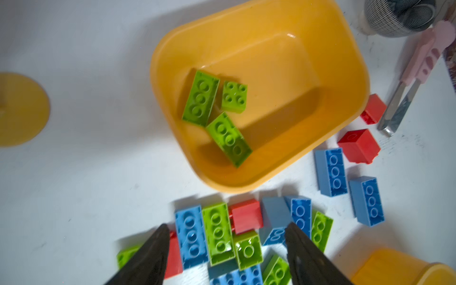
If a card slides sideways across the lens and the blue lego near (189, 218) is still visible after the blue brick near (363, 185) is hidden, which side did the card come from, right or left? Answer: right
If the camera rolled a full turn around its lens axis, which side of the image would the blue brick near (363, 185) be on, right or left? Answer: right
